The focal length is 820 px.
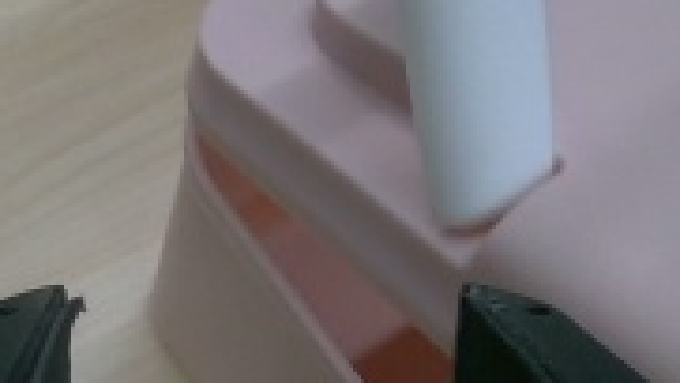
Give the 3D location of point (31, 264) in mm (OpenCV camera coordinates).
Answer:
(-111, 25, 280)

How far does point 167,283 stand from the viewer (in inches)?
9.87

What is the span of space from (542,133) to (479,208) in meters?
0.015

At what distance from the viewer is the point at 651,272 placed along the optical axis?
5.17 inches

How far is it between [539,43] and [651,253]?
36 millimetres

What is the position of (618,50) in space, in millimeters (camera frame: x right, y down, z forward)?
(50, -25, 168)

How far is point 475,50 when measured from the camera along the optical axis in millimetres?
128

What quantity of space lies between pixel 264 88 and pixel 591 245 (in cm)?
6.4

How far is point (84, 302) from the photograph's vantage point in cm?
28.0

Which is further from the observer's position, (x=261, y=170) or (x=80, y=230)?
(x=80, y=230)

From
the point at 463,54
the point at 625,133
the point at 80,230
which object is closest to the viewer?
the point at 463,54

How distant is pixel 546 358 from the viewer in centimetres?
8.7

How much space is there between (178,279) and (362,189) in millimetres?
107

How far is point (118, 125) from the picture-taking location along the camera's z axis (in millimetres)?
315

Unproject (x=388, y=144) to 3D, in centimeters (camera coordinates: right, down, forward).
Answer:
(0.8, -0.8, 15.5)

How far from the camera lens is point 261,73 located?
6.30 inches

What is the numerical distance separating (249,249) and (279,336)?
2.4 cm

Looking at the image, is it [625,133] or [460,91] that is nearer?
[460,91]

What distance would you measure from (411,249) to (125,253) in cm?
17.5

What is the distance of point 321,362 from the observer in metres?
0.182

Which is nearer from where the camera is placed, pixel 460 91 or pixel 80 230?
pixel 460 91

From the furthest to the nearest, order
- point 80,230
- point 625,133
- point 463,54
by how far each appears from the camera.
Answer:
point 80,230
point 625,133
point 463,54

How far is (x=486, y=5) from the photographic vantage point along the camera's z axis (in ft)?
0.413
